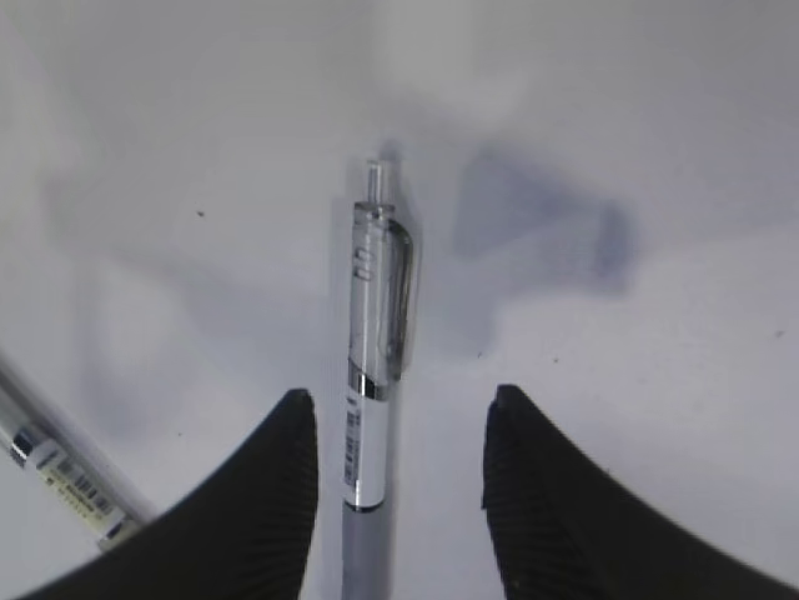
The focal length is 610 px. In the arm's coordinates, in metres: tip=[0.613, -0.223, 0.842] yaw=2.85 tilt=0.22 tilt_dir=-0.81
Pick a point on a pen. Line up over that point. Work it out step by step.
Pen: at (381, 240)
Going straight down, the gripper lands at: (426, 313)
Error right in the picture ≈ -0.010 m
Error up in the picture ≈ 0.021 m
Picture right, in the arm's axes = (cos(yaw), sin(yaw)) = (cos(2.85), sin(2.85)) = (-0.958, 0.287)
Picture up, in the arm's axes = (-sin(yaw), cos(yaw)) = (-0.287, -0.958)
Move = error right × picture right + error up × picture up = -0.010 × (-0.958, 0.287) + 0.021 × (-0.287, -0.958) = (0.004, -0.023) m
Target = tip + move = (0.613, -0.223) + (0.004, -0.023) = (0.617, -0.246) m
Length of the move = √(0.004² + (-0.023)²) = 0.023 m
Lined up already (within 0.02 m)? 0.023 ≥ 0.02, so no
